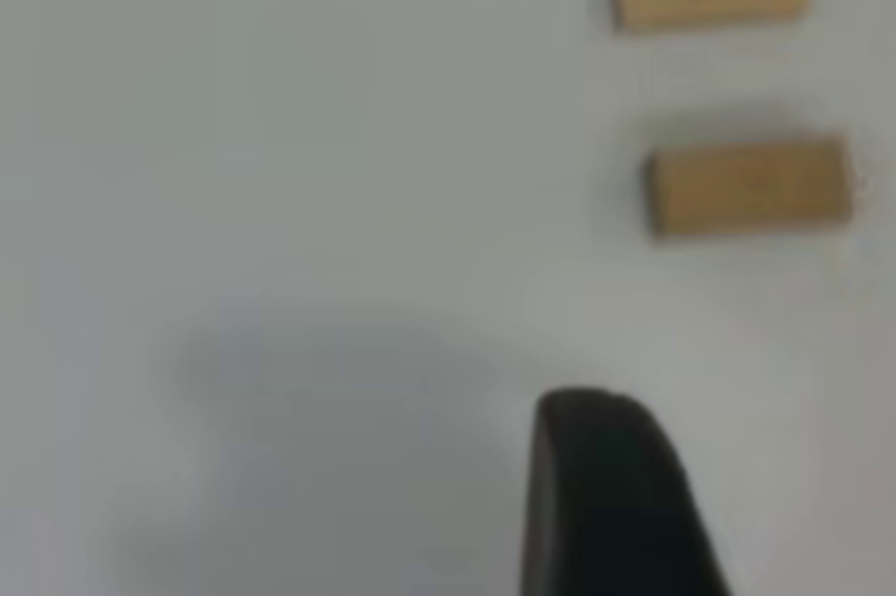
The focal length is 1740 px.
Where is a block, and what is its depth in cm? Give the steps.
Pixel: (786, 183)
Opposite edges: (652, 196), (848, 180)
Apparent size = √((848 − 652)² + (196 − 180)²) = 197 px
Actual size ≈ 6.0 cm
Depth = focal length × actual size / apparent size = 1740 × 6.0 / 197 = 53.0 cm
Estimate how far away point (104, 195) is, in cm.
61.9
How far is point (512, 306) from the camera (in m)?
0.593
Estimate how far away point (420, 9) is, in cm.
61.5
